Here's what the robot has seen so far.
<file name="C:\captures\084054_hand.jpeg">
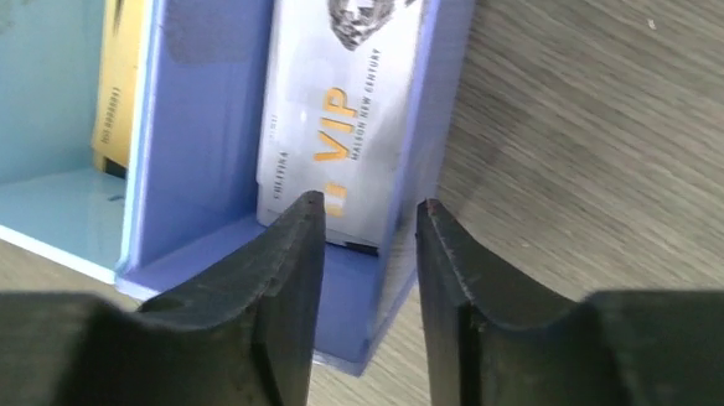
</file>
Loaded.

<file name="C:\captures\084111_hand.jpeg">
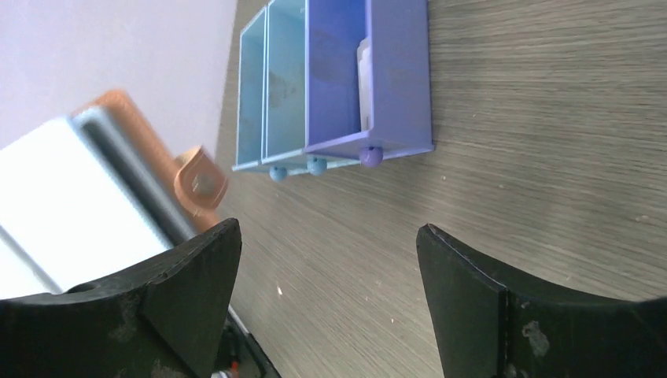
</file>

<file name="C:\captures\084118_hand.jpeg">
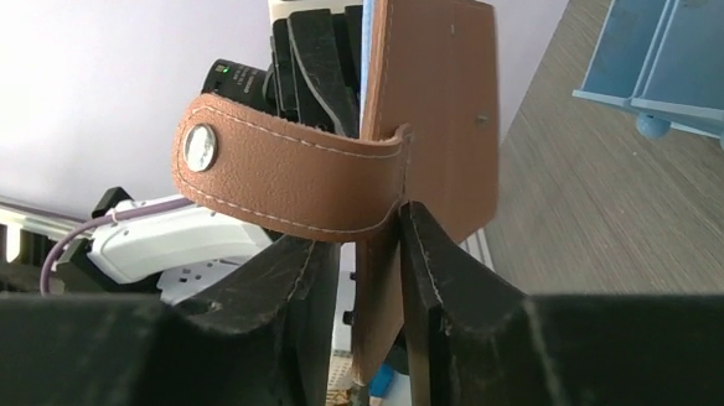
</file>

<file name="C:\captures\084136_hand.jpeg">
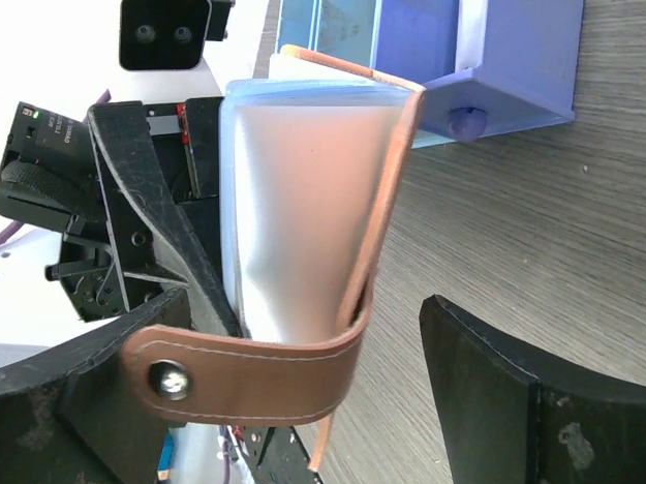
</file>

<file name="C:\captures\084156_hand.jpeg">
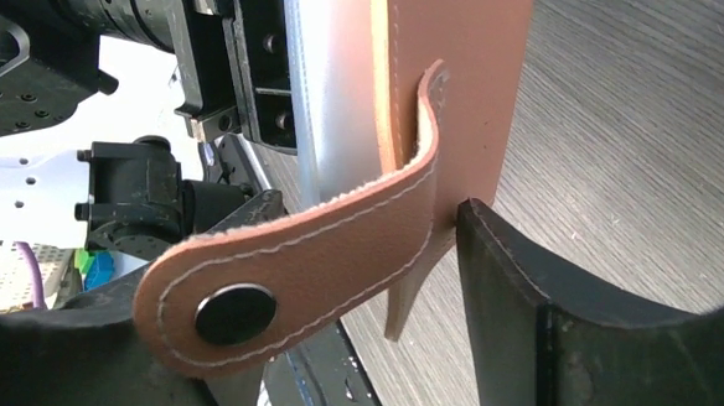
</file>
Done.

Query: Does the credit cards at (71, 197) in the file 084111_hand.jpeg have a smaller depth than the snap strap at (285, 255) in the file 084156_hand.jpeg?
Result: Nope
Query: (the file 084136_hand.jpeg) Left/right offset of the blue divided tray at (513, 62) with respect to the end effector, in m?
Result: right: 0.087
